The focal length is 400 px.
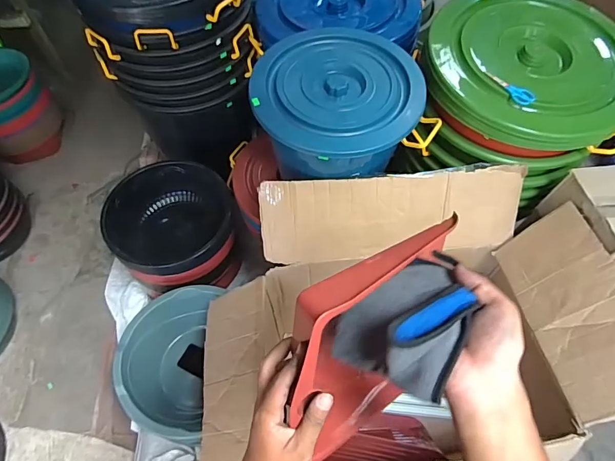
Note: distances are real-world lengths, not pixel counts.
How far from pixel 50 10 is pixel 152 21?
113.6cm

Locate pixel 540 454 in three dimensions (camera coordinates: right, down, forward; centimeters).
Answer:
(18.9, 18.2, 32.5)

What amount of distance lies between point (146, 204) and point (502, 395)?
48.17 inches

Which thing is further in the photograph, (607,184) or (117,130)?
(117,130)

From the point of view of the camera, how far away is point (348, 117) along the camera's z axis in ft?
2.906

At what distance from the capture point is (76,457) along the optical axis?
3.986ft

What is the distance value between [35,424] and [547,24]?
1.804m

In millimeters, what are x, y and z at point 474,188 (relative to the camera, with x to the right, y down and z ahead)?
(393, -100, 946)

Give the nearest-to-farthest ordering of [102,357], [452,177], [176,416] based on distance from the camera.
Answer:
[452,177]
[176,416]
[102,357]

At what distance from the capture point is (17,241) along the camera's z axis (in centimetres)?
158.7

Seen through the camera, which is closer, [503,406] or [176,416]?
[503,406]

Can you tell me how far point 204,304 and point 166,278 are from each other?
19.9 cm

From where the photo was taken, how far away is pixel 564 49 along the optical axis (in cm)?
92.7

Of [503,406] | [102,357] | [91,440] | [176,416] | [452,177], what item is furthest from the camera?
[102,357]

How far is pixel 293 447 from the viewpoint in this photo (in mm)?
388

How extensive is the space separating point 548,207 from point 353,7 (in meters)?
0.784

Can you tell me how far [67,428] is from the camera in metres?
1.271

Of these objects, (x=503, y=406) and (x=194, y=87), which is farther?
(x=194, y=87)

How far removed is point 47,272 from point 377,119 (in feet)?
4.614

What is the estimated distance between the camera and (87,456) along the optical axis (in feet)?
3.994

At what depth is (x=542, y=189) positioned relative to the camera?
100.4 cm

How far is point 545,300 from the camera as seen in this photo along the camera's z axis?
91.4cm

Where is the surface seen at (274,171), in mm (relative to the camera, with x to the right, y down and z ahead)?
(-99, -174, 1187)
